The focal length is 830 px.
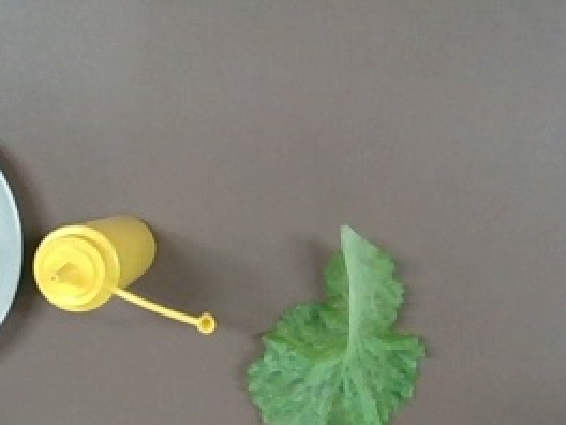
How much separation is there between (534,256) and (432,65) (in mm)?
152

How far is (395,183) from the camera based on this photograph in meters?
0.59

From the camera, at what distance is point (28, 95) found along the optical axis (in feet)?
1.92

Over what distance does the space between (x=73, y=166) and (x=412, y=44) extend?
9.85 inches

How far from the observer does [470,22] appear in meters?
0.58

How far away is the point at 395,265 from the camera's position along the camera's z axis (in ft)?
1.93

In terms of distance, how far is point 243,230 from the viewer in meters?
0.59

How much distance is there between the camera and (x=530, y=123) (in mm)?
583

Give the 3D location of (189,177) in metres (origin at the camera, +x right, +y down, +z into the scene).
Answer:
(-0.066, -0.024, 0.587)

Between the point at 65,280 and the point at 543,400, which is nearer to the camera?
the point at 65,280

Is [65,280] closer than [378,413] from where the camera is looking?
Yes

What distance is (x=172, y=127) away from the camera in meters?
0.58

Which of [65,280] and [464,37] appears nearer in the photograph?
[65,280]

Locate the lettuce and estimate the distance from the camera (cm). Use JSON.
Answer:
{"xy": [337, 363], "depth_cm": 57.2}

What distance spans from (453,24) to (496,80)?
4.8 centimetres

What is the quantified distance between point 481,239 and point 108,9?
30.4 cm

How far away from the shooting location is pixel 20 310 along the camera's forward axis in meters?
0.59

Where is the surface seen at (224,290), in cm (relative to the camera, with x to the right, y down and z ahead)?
(-4.2, 5.6, 59.2)
